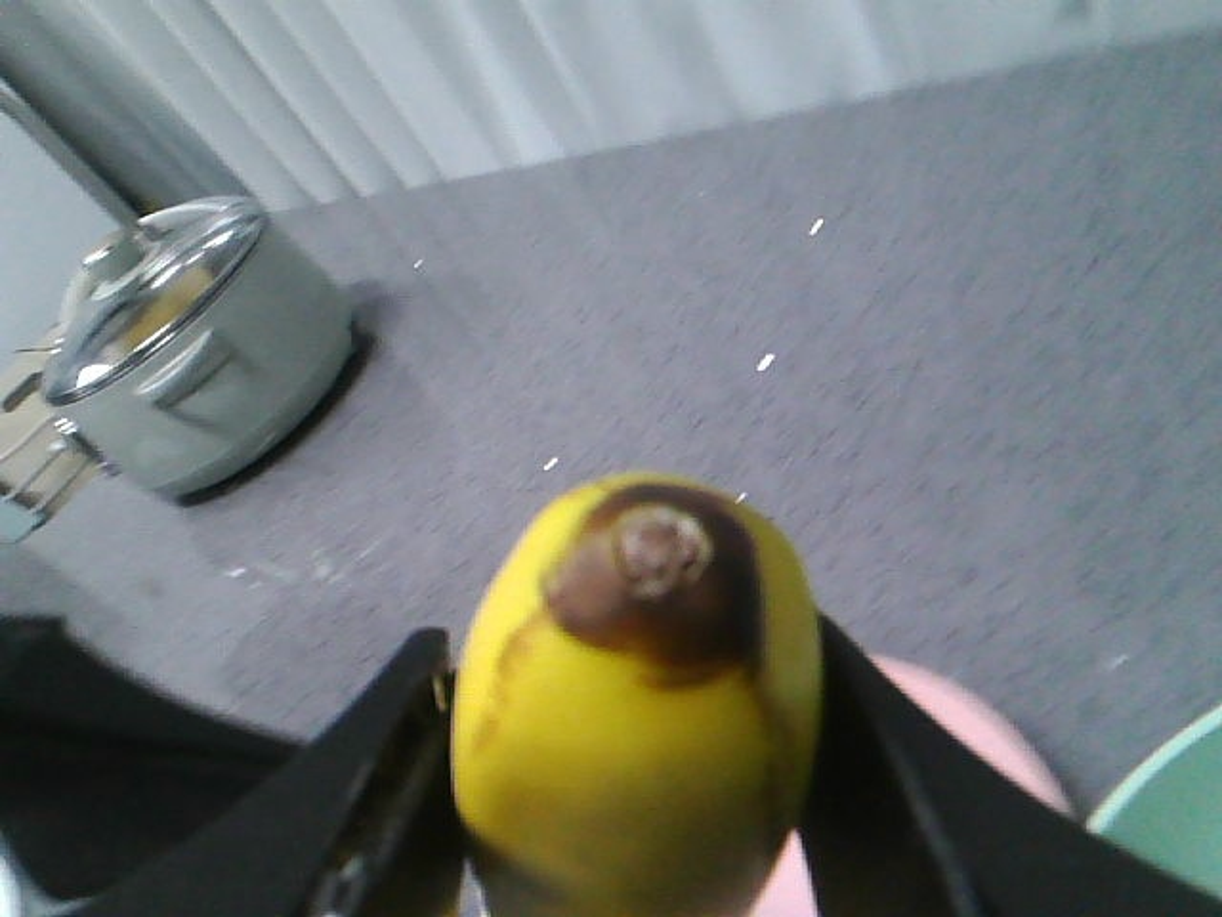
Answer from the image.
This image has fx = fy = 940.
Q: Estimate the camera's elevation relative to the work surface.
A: 33.3 centimeters.
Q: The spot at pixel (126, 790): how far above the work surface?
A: 21.1 centimeters.
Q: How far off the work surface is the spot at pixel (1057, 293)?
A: 0.0 centimeters.
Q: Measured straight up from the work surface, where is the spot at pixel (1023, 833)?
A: 25.9 centimeters.
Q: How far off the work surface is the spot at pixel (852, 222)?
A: 0.0 centimeters.
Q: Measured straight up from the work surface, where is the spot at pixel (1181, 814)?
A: 8.1 centimeters.
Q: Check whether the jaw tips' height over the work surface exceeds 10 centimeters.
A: Yes.
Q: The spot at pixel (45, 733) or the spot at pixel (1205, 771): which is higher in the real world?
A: The spot at pixel (45, 733).
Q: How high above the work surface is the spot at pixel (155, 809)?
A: 20.2 centimeters.
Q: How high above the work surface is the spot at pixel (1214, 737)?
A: 9.3 centimeters.
